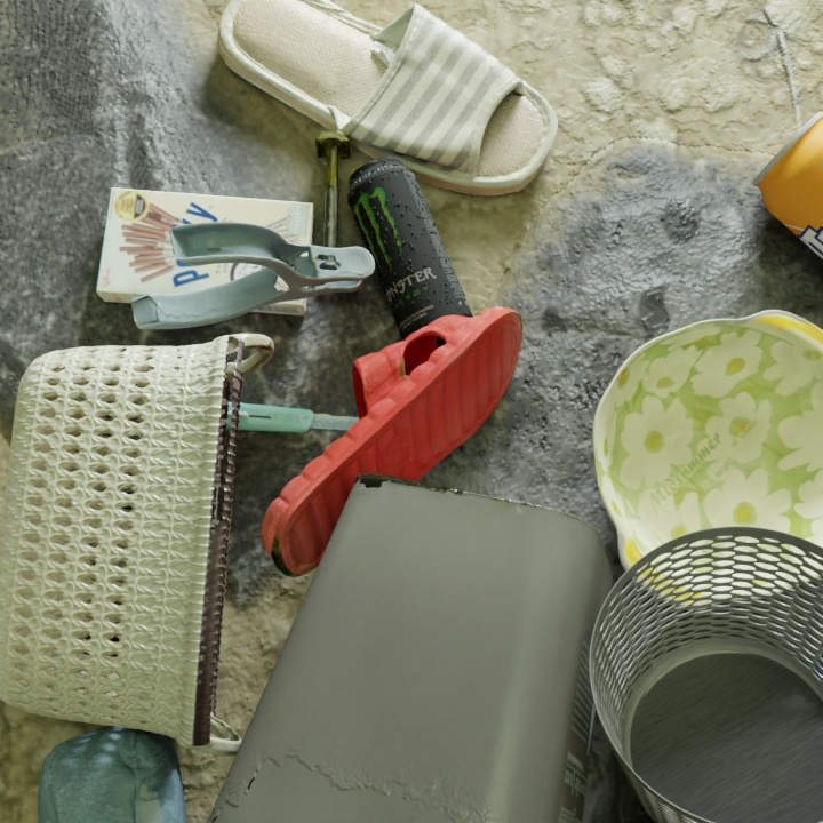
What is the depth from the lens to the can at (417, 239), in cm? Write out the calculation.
Edge pixels: (371, 161), (434, 320)
Physical size across the line of sight ≈ 12.3 cm
Size in pixels = √((434 − 371)² + (320 − 161)²) = 171 px
Focal length ≈ 1050 px
Depth = focal length × physical size ÷ size in pixels = 1050 × 12.3 ÷ 171 = 75.5 cm
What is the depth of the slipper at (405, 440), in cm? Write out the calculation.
Edge pixels: (262, 530), (519, 314)
Physical size across the line of sight ≈ 22.2 cm
Size in pixels = √((519 − 262)² + (530 − 314)²) = 336 px
Depth = focal length × physical size ÷ size in pixels = 1050 × 22.2 ÷ 336 = 69.4 cm
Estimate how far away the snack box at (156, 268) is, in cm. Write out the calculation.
Edge pixels: (105, 225), (312, 242)
Physical size across the line of sight ≈ 15.2 cm
Size in pixels = √((312 − 105)² + (242 − 225)²) = 208 px
Depth = focal length × physical size ÷ size in pixels = 1050 × 15.2 ÷ 208 = 76.7 cm
